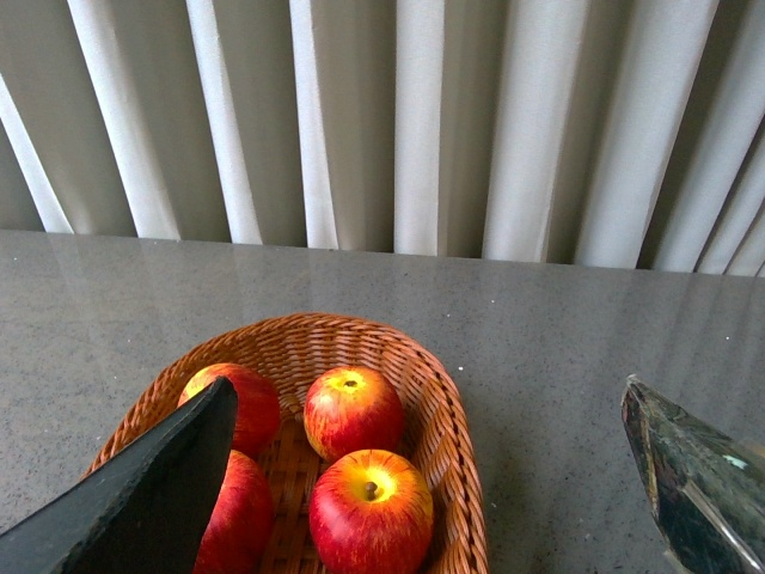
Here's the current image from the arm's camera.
The wicker basket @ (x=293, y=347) is on the left or the right of the end effector?
=> Left
The apple @ (x=371, y=505) is on the left or the right of the end effector?
=> Left
Vertical offset of the apple @ (x=371, y=505) w.r.t. gripper axis, end-effector frame.
=> Down by 0.16 m
If the gripper moves 0.039 m in the direction it points, is it still short of the apple @ (x=371, y=505), or not?
=> Yes
